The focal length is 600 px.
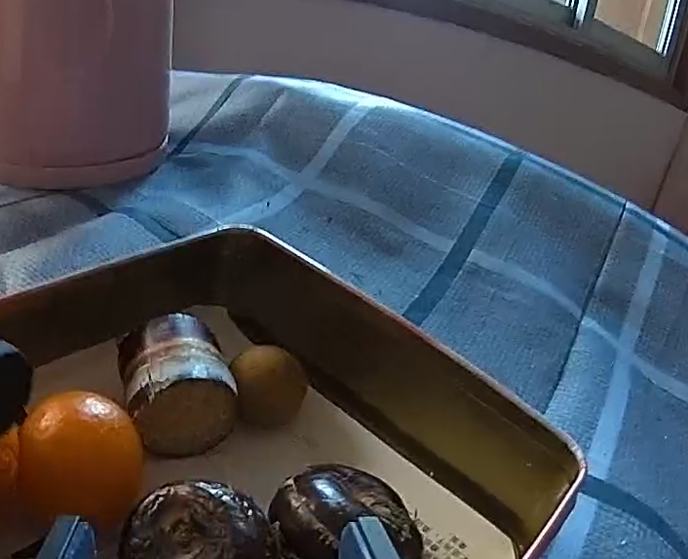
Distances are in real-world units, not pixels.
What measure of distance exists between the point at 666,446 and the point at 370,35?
115.0 cm

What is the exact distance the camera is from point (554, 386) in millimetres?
255

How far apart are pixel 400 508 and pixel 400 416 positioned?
0.053 metres

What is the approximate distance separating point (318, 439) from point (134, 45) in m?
0.256

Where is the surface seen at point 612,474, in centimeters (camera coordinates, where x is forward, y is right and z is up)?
(21.5, 11.2, -7.2)

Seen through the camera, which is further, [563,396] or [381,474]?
[563,396]

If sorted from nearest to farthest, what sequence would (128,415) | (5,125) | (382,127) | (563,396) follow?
1. (128,415)
2. (563,396)
3. (5,125)
4. (382,127)

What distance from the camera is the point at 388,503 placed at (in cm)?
15.1

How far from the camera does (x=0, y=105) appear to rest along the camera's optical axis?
0.300m

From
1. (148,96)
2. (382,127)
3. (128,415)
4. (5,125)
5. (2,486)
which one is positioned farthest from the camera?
(382,127)

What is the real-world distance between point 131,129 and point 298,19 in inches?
35.26

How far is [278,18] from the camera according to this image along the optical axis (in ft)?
3.605

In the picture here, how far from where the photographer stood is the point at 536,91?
5.079 feet

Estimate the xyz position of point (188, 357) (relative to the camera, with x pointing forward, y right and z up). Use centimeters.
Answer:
(16.8, -4.5, -2.2)

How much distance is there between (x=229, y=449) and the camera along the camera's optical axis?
7.21 inches

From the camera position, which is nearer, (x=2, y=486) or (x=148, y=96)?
(x=2, y=486)

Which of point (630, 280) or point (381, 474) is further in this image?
point (630, 280)

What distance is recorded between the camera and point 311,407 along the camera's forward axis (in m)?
0.208

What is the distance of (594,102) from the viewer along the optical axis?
1.698 meters

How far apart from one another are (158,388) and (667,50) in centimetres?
228.6

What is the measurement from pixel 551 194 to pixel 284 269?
0.690 ft

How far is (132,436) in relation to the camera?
0.143m

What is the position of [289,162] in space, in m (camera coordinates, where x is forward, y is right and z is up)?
(0.370, -0.032, 0.074)
